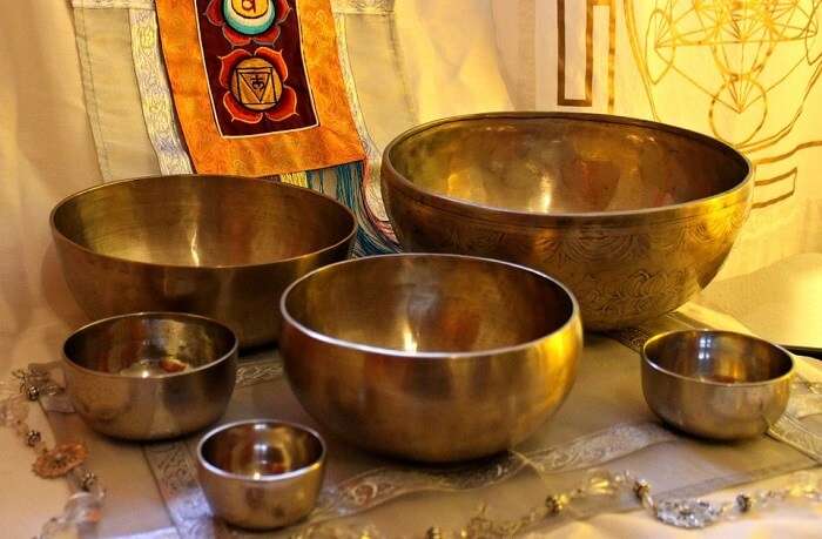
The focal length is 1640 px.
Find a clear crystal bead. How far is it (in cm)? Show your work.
Pixel: (687, 513)
Opposite edges: (654, 510), (721, 514)
Apparent size = √((721 - 654)² + (514 - 510)²) = 67 px
Actual size ≈ 4.2 cm
Depth = focal length · actual size / apparent size = 1640 · 4.2 / 67 = 102.8 cm
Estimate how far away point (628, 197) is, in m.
1.39
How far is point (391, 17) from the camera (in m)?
1.52
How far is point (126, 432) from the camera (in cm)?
107.5
